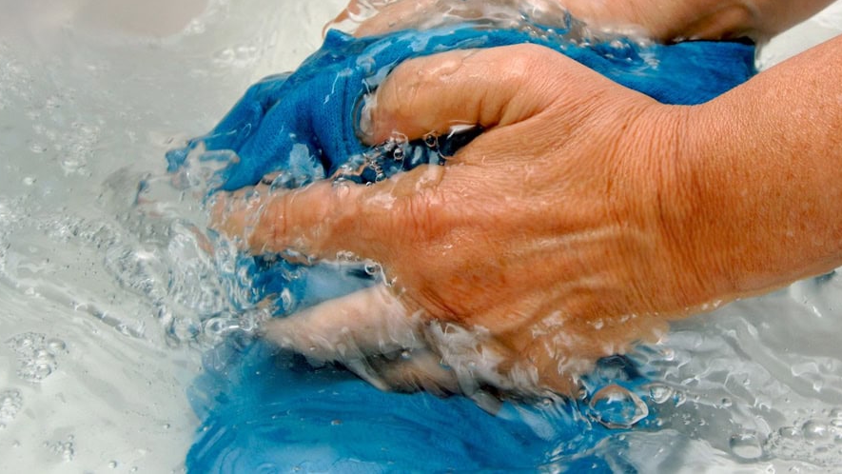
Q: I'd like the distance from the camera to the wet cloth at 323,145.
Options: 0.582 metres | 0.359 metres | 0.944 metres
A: 0.582 metres
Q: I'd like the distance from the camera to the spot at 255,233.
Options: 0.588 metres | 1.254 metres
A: 0.588 metres
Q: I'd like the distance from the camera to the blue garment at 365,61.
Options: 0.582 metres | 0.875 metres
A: 0.582 metres
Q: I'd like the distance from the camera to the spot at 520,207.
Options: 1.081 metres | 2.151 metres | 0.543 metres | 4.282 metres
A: 0.543 metres
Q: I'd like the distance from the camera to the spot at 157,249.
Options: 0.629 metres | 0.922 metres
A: 0.629 metres
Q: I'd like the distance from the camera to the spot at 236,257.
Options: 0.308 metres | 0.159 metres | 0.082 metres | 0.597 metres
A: 0.597 metres
